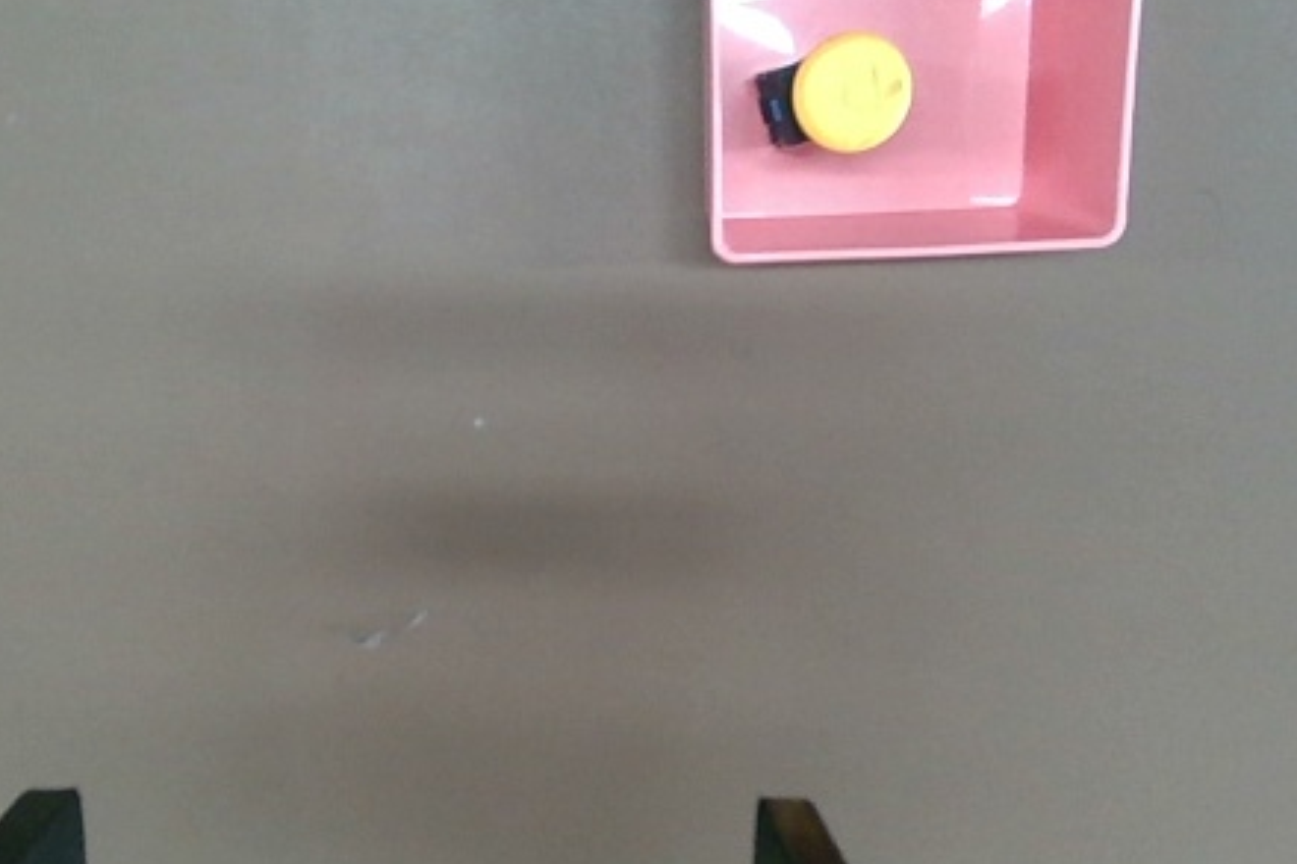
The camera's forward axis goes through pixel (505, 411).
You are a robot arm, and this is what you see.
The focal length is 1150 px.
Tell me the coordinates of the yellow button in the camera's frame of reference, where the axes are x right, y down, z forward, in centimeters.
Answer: (11.6, -10.9, 37.5)
